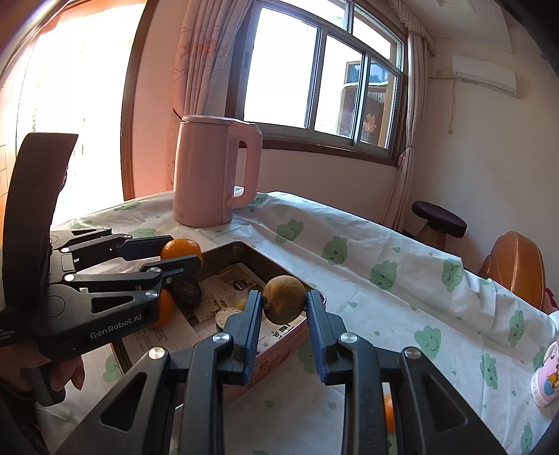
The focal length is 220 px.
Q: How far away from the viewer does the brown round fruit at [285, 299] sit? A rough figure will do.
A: 11 cm.
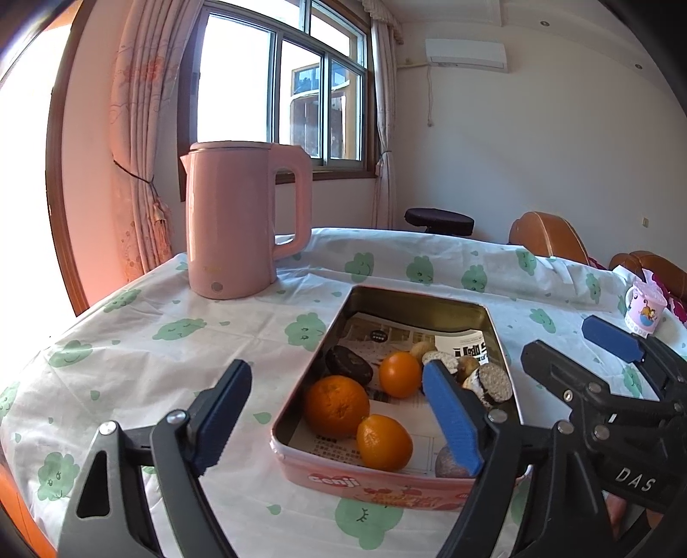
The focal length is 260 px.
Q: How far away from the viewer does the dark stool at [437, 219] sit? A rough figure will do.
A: 188 cm.
